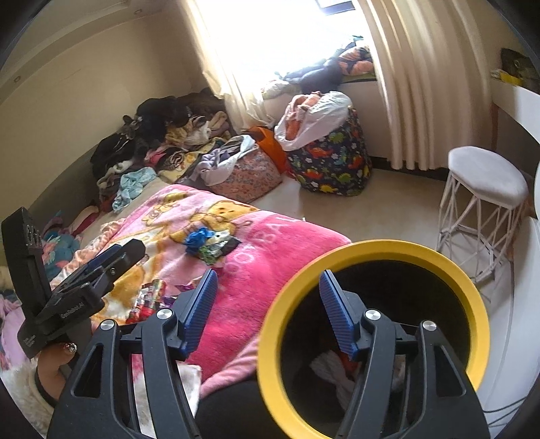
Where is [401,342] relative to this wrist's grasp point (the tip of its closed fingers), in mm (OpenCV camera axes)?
(54, 14, -68)

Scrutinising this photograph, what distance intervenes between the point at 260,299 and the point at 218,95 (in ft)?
6.60

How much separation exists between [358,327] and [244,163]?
1.45 meters

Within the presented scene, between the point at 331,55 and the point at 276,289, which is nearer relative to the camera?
the point at 276,289

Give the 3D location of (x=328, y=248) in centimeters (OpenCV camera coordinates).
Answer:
(10.2, 4.5, 34.2)

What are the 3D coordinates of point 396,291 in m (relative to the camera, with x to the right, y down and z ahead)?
(0.185, 0.101, 0.247)

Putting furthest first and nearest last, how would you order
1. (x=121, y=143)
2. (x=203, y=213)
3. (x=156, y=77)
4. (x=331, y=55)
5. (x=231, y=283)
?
(x=156, y=77), (x=121, y=143), (x=331, y=55), (x=203, y=213), (x=231, y=283)

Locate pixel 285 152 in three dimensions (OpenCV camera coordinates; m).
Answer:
(0.110, -0.443, 1.273)

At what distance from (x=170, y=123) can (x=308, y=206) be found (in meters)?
1.34

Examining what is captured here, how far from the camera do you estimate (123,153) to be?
141.3 centimetres

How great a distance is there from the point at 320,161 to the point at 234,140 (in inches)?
32.57

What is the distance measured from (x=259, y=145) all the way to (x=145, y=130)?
1011 mm

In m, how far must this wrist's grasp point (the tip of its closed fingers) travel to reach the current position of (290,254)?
0.21

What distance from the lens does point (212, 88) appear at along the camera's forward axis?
1673 millimetres

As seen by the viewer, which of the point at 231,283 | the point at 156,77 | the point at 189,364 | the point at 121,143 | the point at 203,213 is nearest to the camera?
the point at 189,364

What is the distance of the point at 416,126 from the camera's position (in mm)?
825

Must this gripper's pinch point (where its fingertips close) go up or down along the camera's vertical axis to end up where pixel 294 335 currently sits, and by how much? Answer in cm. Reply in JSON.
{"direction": "down", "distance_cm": 9.9}

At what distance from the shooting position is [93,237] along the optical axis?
1044 millimetres

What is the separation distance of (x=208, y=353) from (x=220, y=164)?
1.28 meters

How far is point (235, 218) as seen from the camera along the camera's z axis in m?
0.47

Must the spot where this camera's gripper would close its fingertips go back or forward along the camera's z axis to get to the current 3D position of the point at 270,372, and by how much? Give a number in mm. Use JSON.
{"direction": "forward", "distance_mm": 33}

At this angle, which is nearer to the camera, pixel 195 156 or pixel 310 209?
pixel 310 209

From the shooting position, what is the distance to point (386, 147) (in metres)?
1.12

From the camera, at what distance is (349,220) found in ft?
3.50

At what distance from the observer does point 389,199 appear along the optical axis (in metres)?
1.06

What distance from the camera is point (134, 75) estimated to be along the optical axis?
1.61 m

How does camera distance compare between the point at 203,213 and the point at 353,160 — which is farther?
the point at 353,160
